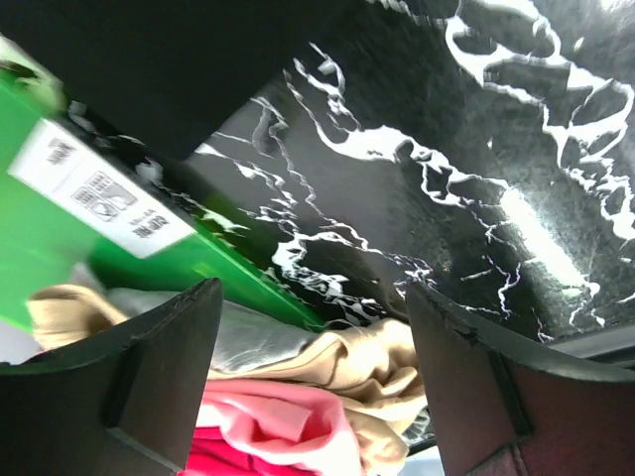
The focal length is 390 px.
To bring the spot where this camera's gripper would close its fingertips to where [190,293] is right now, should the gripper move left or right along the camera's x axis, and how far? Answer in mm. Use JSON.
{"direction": "left", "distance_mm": 40}

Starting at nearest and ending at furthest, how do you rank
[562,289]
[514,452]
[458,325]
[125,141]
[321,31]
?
[514,452], [458,325], [321,31], [125,141], [562,289]

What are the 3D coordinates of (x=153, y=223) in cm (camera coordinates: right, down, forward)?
(-7.8, -0.9, 18.2)

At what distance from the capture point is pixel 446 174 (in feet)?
0.52

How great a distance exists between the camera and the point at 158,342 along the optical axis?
0.300 ft

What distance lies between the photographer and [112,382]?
7.1cm

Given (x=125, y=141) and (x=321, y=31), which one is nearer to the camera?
(x=321, y=31)

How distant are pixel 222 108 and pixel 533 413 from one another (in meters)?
0.14

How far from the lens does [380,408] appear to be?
0.755ft

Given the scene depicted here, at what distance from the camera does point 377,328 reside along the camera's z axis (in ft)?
0.74

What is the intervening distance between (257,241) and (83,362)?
0.14m

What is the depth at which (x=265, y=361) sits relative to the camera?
188mm

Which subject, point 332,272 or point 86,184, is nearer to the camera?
point 86,184

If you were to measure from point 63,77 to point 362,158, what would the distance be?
12.0 centimetres

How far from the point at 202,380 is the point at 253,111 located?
9.9 cm

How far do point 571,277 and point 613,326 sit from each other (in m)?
0.06

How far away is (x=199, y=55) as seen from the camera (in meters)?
0.13

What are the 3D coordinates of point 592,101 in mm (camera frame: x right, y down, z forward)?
(92, -47, 129)

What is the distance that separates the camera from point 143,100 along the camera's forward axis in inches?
5.88

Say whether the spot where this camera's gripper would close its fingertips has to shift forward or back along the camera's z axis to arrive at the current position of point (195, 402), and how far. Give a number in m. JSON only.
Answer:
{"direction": "back", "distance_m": 0.029}

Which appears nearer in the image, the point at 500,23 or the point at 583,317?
the point at 500,23

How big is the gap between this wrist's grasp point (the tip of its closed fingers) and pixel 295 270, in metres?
0.07

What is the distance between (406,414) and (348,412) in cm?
3.6

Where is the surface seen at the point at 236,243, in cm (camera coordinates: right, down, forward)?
(-4.4, 0.1, 20.5)

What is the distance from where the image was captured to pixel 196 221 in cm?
19.2

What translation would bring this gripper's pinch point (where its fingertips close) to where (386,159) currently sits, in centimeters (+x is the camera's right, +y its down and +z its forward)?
(2.9, -5.3, 0.7)

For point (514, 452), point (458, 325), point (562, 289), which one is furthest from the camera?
point (562, 289)
